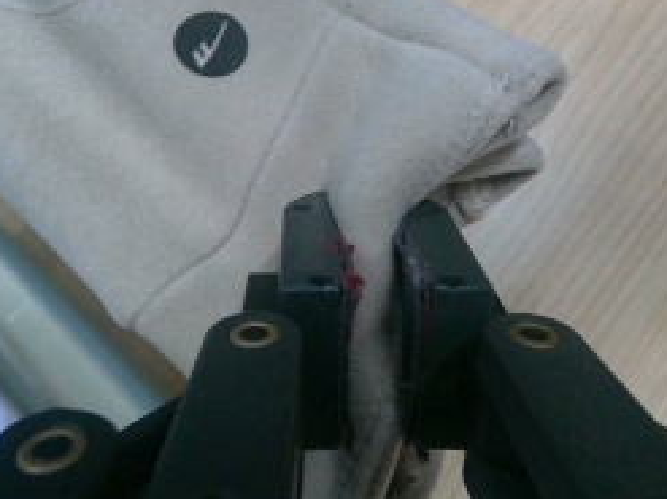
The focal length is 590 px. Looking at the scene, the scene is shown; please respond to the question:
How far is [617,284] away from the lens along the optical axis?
213 millimetres

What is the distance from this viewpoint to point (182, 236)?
4.84 inches

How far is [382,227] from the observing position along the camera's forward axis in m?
0.10

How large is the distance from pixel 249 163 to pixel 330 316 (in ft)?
0.19

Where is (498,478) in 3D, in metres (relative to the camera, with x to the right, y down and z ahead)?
(0.019, 0.027, 0.071)

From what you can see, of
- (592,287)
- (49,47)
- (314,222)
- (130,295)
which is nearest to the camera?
(314,222)

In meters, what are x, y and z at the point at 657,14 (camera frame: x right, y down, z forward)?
(0.144, -0.105, 0.263)

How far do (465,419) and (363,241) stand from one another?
32 millimetres

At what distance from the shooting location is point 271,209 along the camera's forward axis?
0.399 feet

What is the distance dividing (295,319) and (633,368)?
0.16 meters

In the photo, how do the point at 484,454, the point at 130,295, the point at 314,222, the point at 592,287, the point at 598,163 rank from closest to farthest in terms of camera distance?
the point at 484,454
the point at 314,222
the point at 130,295
the point at 592,287
the point at 598,163

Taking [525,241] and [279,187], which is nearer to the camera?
[279,187]

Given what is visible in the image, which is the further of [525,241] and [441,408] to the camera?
[525,241]

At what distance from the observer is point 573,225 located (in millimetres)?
227

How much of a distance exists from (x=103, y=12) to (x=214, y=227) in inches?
2.69

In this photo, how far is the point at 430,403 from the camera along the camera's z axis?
82 mm

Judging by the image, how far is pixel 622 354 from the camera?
20.2cm

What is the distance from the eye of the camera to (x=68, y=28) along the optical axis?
144 mm

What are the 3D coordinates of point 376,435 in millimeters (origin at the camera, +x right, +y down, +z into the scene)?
(6, 28, 89)

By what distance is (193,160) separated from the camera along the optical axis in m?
0.13

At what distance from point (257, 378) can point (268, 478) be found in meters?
0.01

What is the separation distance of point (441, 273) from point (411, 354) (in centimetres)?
1.2
